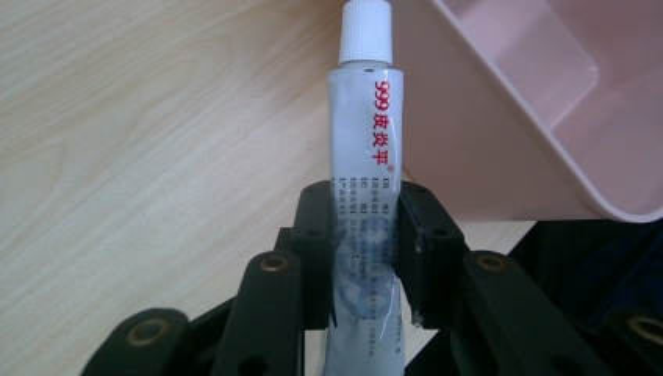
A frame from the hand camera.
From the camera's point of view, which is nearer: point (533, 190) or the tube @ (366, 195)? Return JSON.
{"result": "tube @ (366, 195)"}
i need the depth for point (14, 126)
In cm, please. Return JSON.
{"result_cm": 20.2}
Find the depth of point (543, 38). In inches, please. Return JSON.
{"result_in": 11.5}
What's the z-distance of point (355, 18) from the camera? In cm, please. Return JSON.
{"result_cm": 9.7}
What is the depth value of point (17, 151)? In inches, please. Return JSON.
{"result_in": 7.9}
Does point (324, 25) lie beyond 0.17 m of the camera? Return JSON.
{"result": true}
